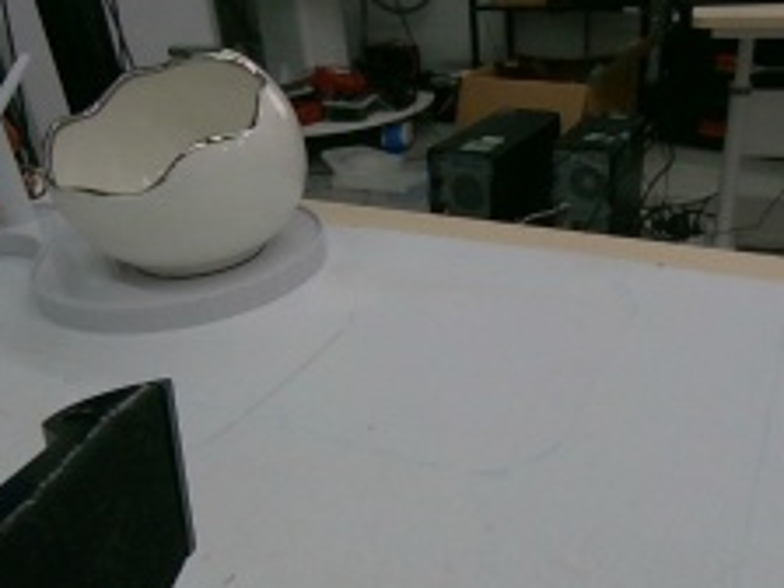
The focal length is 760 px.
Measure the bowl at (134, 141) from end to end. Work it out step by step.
Physical size ≈ 12.7 cm
Endpoints: (55, 201), (303, 139)
Apparent size = √((303 - 55)² + (201 - 139)²) = 256 px
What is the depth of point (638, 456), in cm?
28.4
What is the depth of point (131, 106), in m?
0.442
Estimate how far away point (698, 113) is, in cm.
262.0
